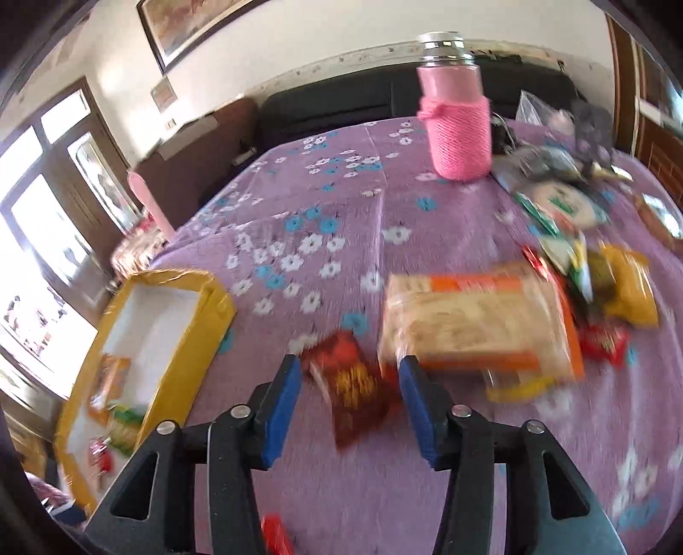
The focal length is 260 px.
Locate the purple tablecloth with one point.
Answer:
(299,205)

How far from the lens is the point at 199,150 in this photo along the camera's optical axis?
110.1 centimetres

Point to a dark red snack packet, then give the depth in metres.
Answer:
(354,393), 0.135 metres

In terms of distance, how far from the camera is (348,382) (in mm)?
140

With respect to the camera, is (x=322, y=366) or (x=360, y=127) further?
(x=360, y=127)

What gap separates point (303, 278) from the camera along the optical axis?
24.0 centimetres

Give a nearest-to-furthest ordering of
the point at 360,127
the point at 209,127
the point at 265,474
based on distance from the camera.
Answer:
the point at 265,474
the point at 360,127
the point at 209,127

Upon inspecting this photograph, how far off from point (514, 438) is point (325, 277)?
0.195m

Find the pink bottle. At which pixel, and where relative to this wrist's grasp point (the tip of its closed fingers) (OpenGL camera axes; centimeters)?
(459, 128), offset (11.7, 21.2, -9.2)

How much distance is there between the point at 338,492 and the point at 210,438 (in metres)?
0.104

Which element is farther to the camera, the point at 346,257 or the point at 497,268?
the point at 346,257

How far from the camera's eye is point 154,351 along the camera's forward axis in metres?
0.233

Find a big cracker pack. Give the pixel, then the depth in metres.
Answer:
[478,325], 0.119 metres

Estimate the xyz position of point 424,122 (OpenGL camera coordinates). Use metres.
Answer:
(0.090, 0.203, -0.253)

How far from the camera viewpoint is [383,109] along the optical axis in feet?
3.524

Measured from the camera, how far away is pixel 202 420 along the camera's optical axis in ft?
0.570

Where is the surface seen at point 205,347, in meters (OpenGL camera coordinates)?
(-0.124, -0.046, -0.200)

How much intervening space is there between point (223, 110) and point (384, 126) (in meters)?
1.357

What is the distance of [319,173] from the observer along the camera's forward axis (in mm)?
386

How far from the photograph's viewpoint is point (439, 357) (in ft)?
0.388
